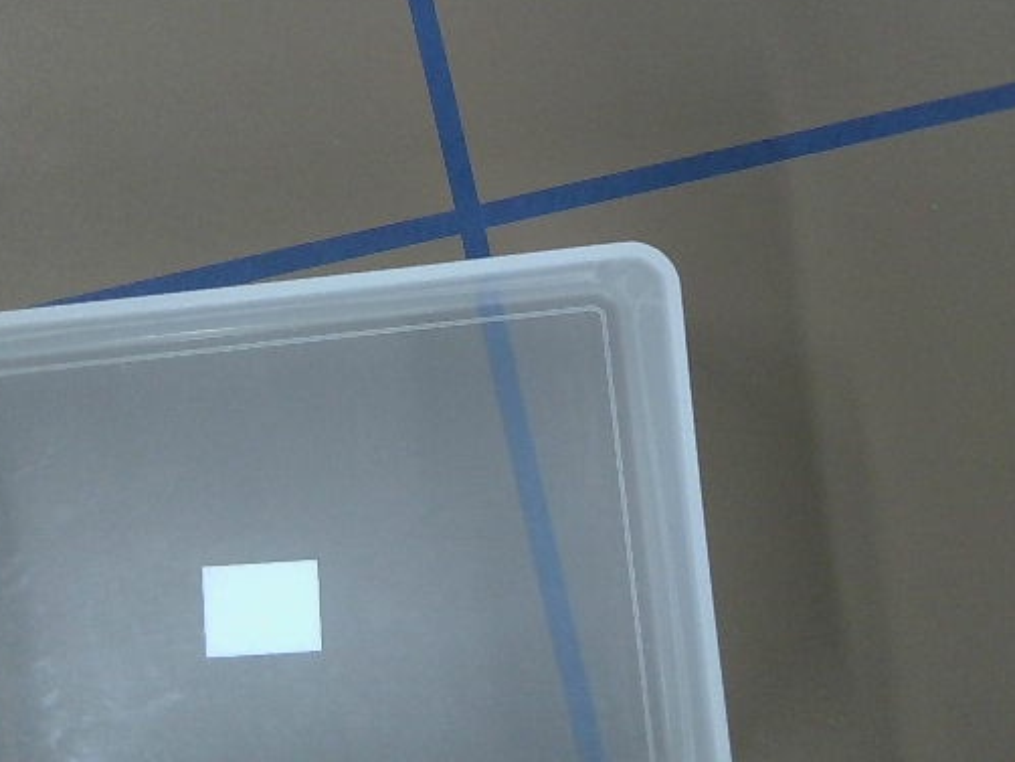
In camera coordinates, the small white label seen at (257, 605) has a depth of 36.5 centimetres.
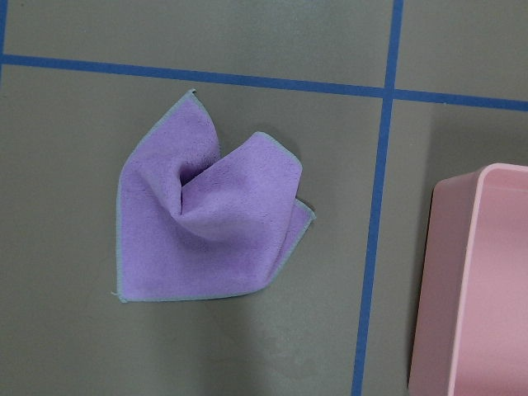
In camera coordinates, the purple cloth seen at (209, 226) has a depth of 33.2 centimetres.
